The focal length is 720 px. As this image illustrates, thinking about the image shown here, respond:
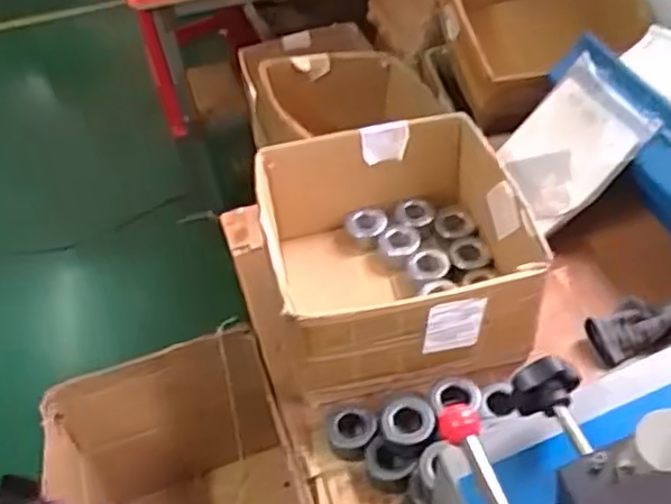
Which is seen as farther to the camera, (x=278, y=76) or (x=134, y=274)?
(x=134, y=274)

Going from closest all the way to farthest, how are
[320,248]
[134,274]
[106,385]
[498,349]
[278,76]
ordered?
1. [498,349]
2. [106,385]
3. [320,248]
4. [278,76]
5. [134,274]

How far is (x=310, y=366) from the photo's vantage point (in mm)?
857

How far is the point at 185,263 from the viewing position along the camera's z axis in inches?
81.96

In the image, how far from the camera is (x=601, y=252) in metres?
1.10

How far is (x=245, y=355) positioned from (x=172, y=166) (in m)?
1.32

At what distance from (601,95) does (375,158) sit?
0.35 metres

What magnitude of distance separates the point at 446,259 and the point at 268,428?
0.44 metres

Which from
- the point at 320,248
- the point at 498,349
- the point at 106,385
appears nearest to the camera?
the point at 498,349

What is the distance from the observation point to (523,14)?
147.8 centimetres

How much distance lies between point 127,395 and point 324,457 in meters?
0.31

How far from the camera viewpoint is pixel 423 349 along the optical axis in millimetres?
865

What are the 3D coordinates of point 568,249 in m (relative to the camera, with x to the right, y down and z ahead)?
(0.373, -0.003, 1.112)

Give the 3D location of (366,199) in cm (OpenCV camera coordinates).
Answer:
(5.2, -7.9, 109.1)

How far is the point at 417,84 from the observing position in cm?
147.8

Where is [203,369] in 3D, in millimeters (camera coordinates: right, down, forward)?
(-180, 167, 1031)

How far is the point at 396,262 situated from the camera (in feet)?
3.47

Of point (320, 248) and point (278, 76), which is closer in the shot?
point (320, 248)

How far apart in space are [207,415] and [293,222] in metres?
0.31

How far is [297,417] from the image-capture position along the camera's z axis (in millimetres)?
916

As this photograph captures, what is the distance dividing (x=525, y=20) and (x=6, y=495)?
1359 mm

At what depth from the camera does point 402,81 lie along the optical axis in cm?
149.9

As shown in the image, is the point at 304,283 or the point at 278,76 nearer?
the point at 304,283
